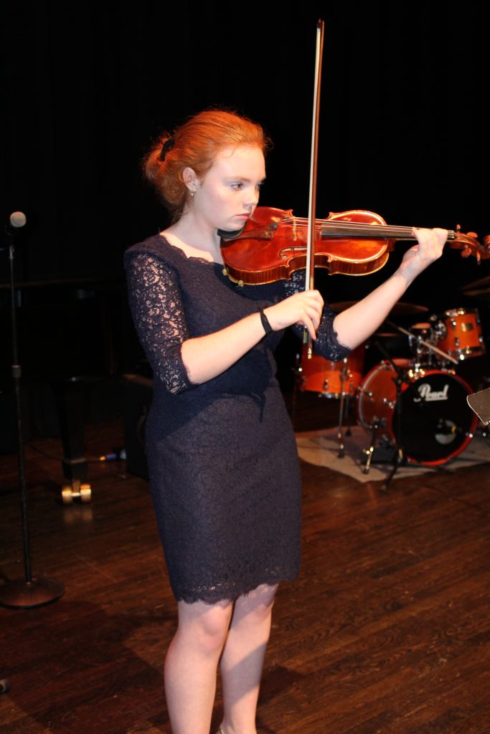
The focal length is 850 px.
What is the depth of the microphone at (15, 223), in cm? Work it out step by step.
Opposite edges: (16, 210), (16, 232)
Real span across the line of sight ≈ 7.3 cm
Span in the image = 232 − 210 = 22 px
Distance = focal length × real span ÷ span in the image = 850 × 7.3 ÷ 22 = 282.0 cm
